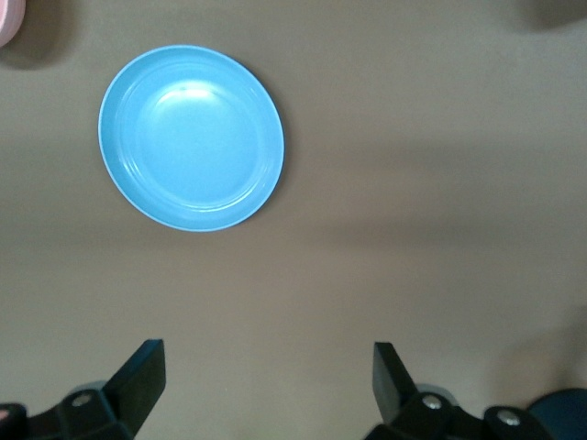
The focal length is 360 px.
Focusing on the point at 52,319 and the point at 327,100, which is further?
the point at 52,319

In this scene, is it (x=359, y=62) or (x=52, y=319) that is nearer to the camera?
(x=359, y=62)

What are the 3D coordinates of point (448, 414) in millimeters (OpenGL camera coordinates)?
(43, -55, -99)

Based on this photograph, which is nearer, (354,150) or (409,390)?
(409,390)

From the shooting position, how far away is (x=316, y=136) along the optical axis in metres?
0.40

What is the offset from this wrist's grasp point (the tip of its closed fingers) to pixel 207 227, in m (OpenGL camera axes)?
(-0.093, 0.052, -0.257)

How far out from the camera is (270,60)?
0.37 metres

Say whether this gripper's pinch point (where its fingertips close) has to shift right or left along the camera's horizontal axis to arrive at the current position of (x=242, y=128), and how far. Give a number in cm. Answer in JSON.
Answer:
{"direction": "left", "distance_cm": 4.8}

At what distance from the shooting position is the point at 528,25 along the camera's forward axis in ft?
1.19

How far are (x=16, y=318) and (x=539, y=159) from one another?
2.321ft

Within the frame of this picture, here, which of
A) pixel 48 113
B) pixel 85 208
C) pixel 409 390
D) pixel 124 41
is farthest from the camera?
pixel 85 208

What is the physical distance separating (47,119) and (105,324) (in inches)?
10.85

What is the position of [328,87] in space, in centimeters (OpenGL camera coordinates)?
(3.6, 14.5, -38.3)

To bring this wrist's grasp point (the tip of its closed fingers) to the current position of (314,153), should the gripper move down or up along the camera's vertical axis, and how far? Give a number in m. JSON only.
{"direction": "up", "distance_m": 0.138}

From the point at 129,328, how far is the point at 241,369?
0.555 feet

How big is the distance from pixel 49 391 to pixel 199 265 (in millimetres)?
332

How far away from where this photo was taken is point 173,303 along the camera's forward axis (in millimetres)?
479

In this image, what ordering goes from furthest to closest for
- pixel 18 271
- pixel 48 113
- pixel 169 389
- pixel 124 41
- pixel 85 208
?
1. pixel 169 389
2. pixel 18 271
3. pixel 85 208
4. pixel 48 113
5. pixel 124 41

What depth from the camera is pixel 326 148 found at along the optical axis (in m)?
0.41

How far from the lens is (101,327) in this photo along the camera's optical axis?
493 mm

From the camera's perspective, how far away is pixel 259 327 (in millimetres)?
492

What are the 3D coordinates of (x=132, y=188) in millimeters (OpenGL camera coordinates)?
(-187, 38, -405)

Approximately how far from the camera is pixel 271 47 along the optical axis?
369mm

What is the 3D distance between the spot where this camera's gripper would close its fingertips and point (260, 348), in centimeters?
36.5

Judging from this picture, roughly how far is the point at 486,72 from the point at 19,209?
565 millimetres

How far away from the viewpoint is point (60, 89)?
0.38 m

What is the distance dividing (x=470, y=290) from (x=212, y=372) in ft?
1.25
